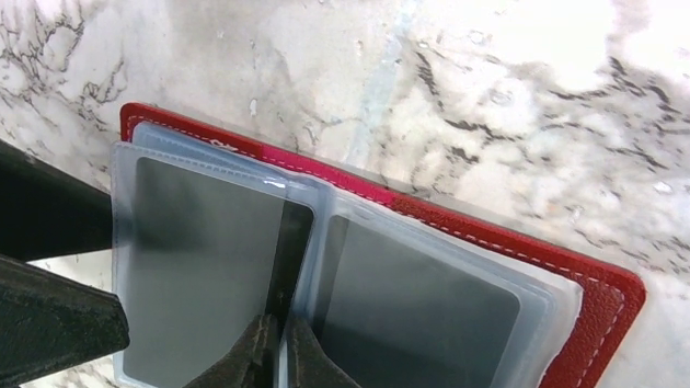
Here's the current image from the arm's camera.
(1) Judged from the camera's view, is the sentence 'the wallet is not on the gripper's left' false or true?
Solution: true
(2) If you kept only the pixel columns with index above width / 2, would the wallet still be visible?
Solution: yes
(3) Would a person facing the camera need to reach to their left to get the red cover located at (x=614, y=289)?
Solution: yes
